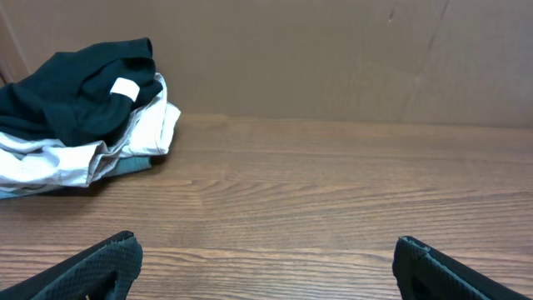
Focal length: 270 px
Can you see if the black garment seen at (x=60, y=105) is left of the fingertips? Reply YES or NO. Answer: YES
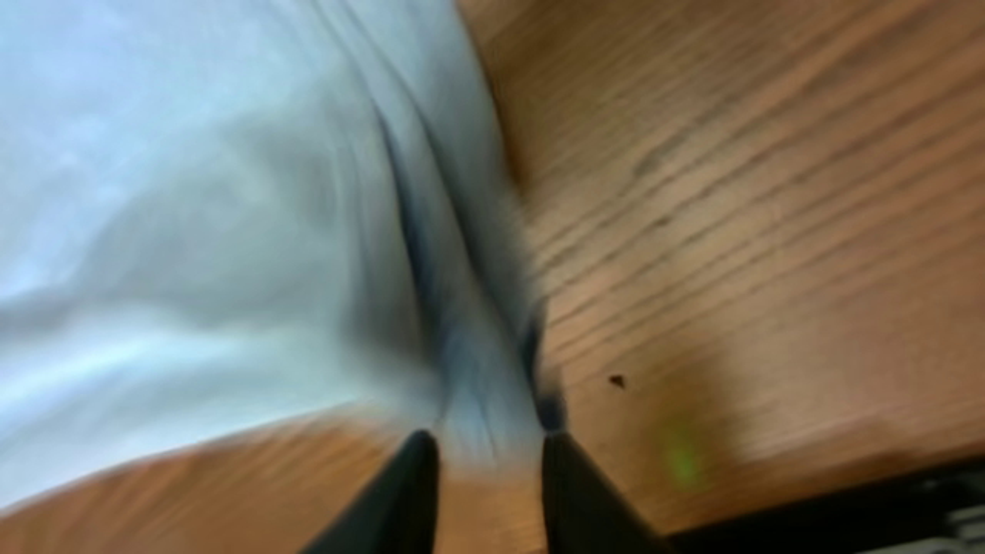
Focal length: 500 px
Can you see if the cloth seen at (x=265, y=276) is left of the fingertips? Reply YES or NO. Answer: YES
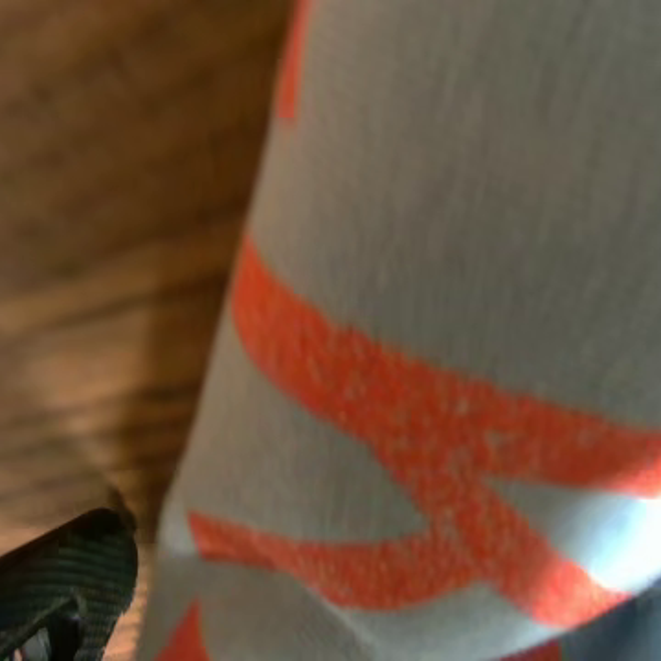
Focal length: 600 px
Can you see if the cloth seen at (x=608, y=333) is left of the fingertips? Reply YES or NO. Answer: NO
